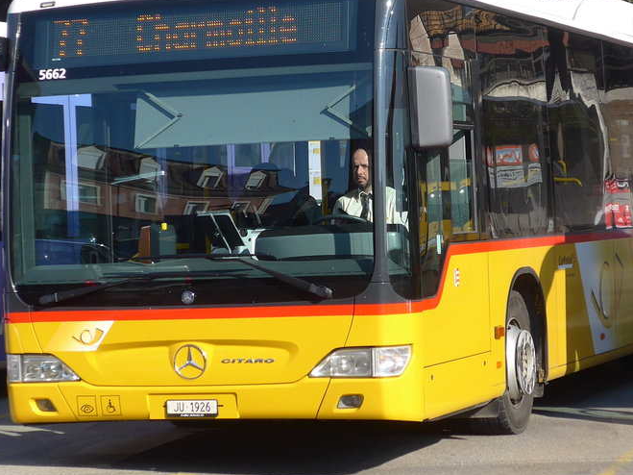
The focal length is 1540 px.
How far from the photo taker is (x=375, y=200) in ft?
27.3

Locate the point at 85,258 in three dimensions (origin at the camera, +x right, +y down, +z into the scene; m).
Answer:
(-1.33, 0.12, 8.91)

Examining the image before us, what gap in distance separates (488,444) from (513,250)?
1.31 metres

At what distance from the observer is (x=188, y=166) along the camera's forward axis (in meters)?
8.57

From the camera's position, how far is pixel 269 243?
8551mm

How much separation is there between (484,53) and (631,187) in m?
3.46

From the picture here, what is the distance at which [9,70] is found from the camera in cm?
927

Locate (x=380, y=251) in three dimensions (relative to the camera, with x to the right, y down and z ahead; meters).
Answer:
(0.35, 0.08, 8.36)

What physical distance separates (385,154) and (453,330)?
1.26m

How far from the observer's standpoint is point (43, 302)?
9013mm

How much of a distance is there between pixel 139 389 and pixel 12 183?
144 cm

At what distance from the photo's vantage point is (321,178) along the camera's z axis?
840 cm

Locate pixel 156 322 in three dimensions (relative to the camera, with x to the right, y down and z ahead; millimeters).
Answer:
(-909, 481, 8784)

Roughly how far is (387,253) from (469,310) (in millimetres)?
1065

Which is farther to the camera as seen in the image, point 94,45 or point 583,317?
point 583,317

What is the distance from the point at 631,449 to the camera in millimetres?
9950

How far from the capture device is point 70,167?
8.90 m

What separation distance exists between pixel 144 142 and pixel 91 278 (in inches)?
33.5

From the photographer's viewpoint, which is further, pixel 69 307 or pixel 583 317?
pixel 583 317

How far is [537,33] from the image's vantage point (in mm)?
10823

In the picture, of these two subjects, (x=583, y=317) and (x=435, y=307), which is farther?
(x=583, y=317)
